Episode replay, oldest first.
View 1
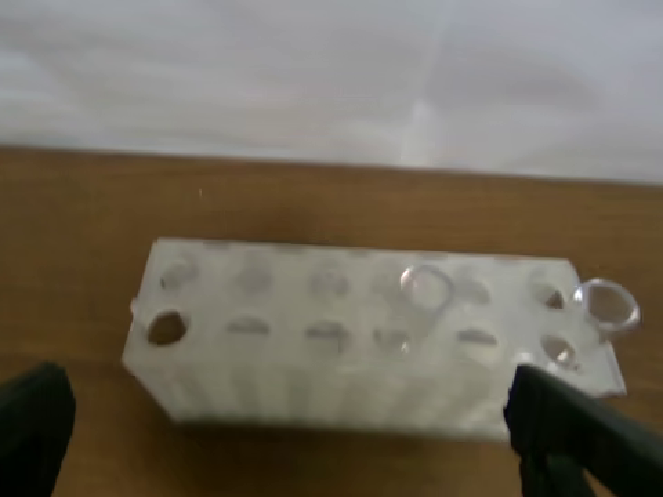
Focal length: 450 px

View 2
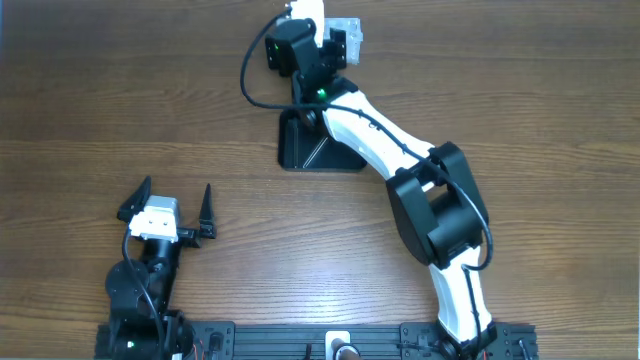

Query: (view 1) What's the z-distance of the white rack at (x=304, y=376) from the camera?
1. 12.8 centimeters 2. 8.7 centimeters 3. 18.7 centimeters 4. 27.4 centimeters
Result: 3
